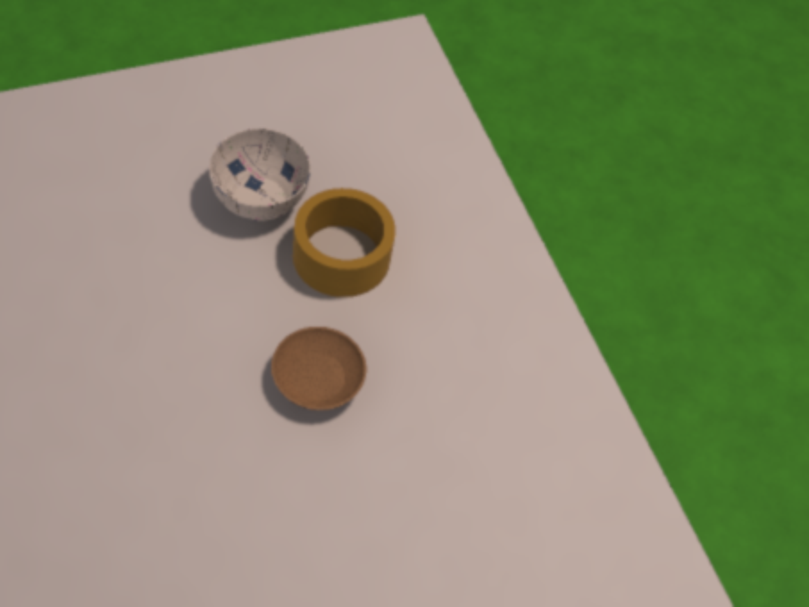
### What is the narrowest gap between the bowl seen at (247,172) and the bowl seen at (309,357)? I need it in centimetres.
12.7cm.

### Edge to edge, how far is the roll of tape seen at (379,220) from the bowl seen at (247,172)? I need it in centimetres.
1.0cm.

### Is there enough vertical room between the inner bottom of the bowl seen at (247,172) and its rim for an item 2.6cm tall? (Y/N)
Y.

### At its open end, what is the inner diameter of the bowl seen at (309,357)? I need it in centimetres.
8.2cm.

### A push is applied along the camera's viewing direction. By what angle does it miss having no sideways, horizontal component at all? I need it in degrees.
34 deg.

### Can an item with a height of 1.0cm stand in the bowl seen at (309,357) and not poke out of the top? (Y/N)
Y.

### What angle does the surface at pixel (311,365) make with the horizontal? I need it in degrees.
1 deg.

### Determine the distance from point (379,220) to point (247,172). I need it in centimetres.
15.8cm.

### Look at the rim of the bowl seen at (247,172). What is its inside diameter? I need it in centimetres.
9.8cm.

